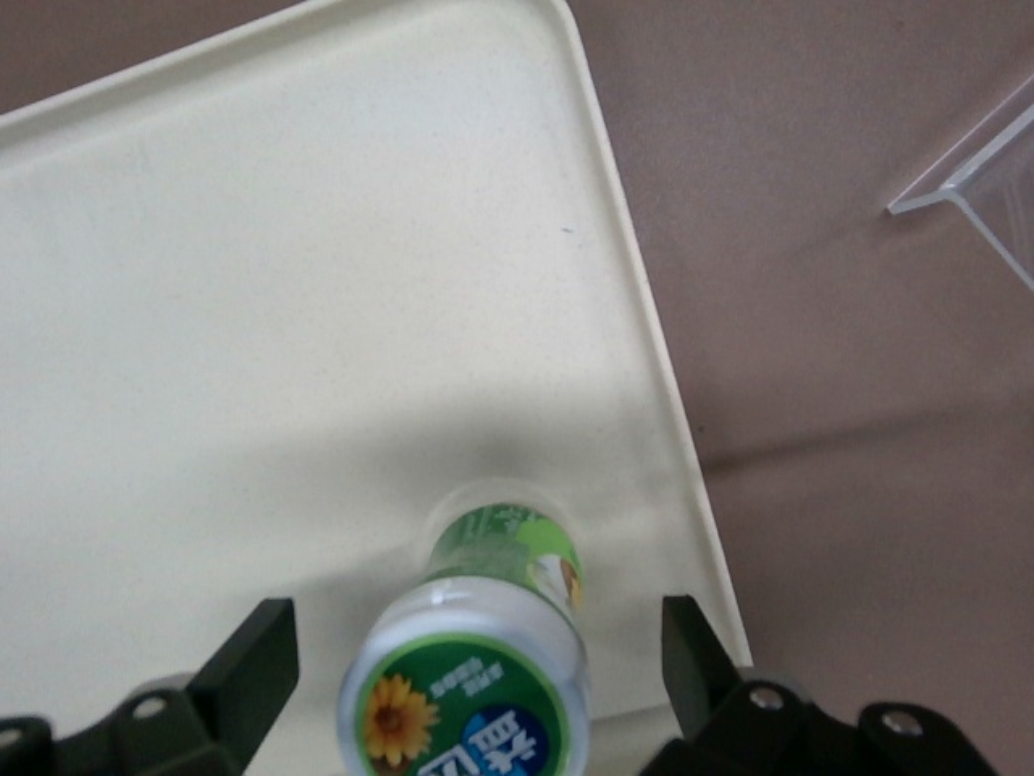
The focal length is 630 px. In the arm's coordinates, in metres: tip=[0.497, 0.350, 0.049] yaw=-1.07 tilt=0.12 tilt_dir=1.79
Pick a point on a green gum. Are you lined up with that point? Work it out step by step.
Green gum: pixel (485, 647)
Spot straight below the gripper: (485, 602)
Offset right in the picture ≈ 0.005 m
Offset up in the picture ≈ 0.003 m
Picture right, in the arm's axes = (cos(yaw), sin(yaw)) = (cos(-1.07), sin(-1.07)) = (0.480, -0.877)
Picture up, in the arm's axes = (-sin(yaw), cos(yaw)) = (0.877, 0.480)
Move = offset right · picture right + offset up · picture up = 0.005 · (0.480, -0.877) + 0.003 · (0.877, 0.480) = (0.005, -0.003) m
Goal = tip + move = (0.497, 0.350) + (0.005, -0.003) = (0.502, 0.347) m
Distance to move = √(0.005² + (-0.003)²) = 0.006 m
Lined up (within 0.02 m)? 0.006 < 0.02, so yes
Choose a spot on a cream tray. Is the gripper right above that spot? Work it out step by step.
Cream tray: pixel (243, 291)
Spot straight below the gripper: (485, 602)
Offset right in the picture ≈ -0.091 m
Offset up in the picture ≈ 0.083 m
Picture right, in the arm's axes = (cos(yaw), sin(yaw)) = (cos(-1.07), sin(-1.07)) = (0.480, -0.877)
Picture up, in the arm's axes = (-sin(yaw), cos(yaw)) = (0.877, 0.480)
Move = offset right · picture right + offset up · picture up = -0.091 · (0.480, -0.877) + 0.083 · (0.877, 0.480) = (0.029, 0.120) m
Goal = tip + move = (0.497, 0.350) + (0.029, 0.120) = (0.526, 0.470) m
Distance to move = √(0.029² + 0.120²) = 0.123 m
Lined up (within 0.02 m)? 0.123 ≥ 0.02, so no
